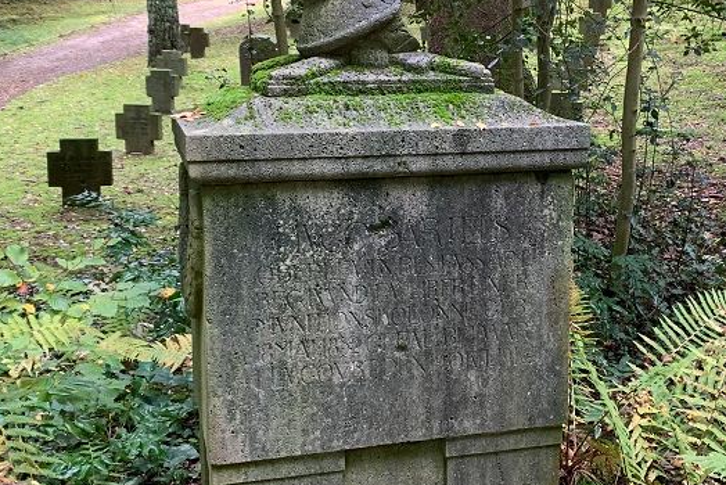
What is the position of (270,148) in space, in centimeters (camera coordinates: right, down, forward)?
(-29, -30, 318)

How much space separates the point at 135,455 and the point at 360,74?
1925 mm

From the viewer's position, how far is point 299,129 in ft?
10.6

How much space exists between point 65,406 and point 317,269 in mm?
1694

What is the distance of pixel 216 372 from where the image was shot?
11.0 ft

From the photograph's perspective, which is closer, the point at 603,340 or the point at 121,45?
the point at 603,340

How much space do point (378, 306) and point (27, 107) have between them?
15.2 meters

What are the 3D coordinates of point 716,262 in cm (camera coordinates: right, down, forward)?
(262, 15, 712)

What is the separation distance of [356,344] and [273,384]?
12.4 inches

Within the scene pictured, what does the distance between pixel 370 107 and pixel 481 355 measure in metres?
0.98

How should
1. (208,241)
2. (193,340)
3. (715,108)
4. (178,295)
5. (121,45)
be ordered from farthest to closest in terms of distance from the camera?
1. (121,45)
2. (715,108)
3. (178,295)
4. (193,340)
5. (208,241)

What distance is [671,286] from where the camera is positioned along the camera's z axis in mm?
6729

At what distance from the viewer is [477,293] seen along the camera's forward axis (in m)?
3.51

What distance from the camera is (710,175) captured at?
10.2m

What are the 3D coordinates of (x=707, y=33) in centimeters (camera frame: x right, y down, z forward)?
(627, -380, 1750)

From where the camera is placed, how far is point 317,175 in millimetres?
3254

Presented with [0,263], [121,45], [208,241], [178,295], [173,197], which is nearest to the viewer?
[208,241]

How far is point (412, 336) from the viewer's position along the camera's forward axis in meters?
3.49

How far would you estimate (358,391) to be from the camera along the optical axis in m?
3.49

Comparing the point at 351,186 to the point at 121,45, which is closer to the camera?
the point at 351,186

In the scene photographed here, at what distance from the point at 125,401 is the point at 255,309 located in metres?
1.73

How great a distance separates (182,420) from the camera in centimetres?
482

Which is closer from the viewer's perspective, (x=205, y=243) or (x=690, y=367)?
(x=205, y=243)
